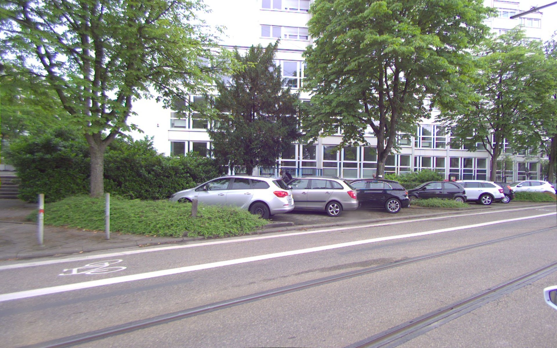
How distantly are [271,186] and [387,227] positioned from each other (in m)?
3.81

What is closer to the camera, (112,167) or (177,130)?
(112,167)

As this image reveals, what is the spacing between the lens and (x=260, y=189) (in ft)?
31.1

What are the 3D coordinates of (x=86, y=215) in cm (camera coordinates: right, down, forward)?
(-529, 104, 778)

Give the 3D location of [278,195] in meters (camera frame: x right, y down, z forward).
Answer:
(-0.07, 0.60, 9.49)

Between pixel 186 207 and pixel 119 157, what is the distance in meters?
6.85

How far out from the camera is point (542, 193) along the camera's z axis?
71.5 feet

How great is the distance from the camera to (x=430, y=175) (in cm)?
2724

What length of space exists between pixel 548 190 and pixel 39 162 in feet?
107

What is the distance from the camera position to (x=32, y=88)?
9268 mm

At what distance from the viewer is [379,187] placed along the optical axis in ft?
41.3

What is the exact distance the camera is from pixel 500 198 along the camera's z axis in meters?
18.0

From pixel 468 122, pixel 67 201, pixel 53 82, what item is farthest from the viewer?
pixel 468 122

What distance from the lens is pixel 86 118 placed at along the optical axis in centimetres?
787

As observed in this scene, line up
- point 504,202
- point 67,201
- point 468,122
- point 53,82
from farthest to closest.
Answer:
point 468,122 > point 504,202 > point 67,201 > point 53,82

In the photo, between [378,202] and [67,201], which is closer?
[67,201]

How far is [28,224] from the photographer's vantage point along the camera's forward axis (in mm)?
7652

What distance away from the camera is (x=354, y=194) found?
11.1 m

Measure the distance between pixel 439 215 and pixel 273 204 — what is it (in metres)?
7.10

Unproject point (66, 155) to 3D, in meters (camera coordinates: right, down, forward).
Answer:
(-8.57, -0.79, 11.42)

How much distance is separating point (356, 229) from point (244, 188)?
150 inches

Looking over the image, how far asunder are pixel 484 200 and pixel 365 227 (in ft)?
46.5

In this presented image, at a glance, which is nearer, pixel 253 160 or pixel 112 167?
pixel 112 167
